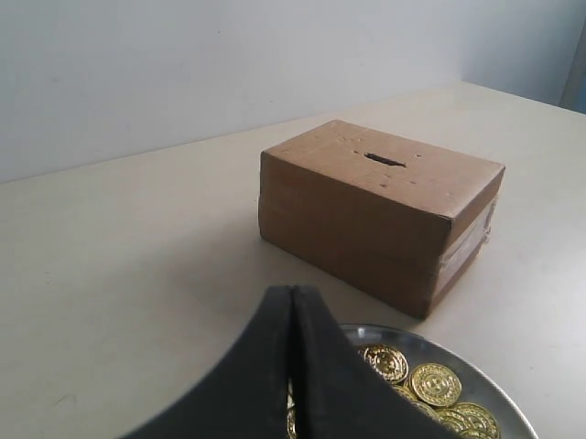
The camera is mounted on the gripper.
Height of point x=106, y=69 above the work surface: 13.0 cm.
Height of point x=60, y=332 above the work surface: 0.0 cm.
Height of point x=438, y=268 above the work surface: 5.8 cm.
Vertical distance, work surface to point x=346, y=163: 10.5 cm.
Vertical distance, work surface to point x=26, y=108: 9.5 cm.
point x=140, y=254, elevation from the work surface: 0.0 cm.
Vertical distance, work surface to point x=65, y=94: 10.5 cm.
